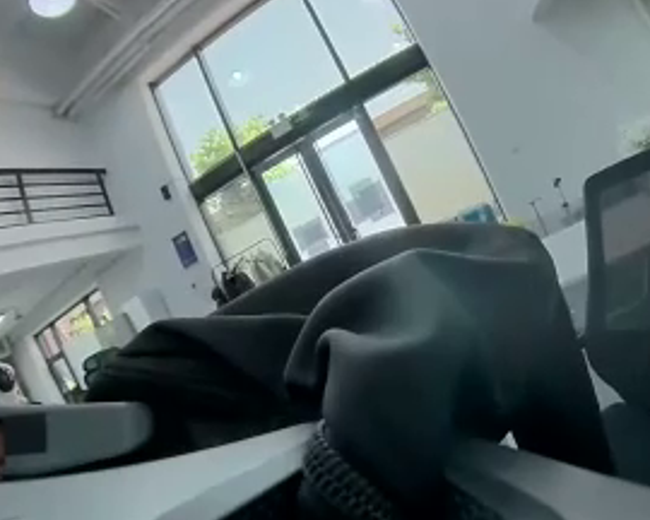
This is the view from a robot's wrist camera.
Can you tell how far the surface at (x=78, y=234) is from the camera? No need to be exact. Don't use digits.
four hundred thirty centimetres
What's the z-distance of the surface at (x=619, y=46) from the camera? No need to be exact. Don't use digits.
two hundred fifty-seven centimetres
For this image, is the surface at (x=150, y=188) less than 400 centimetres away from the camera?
no
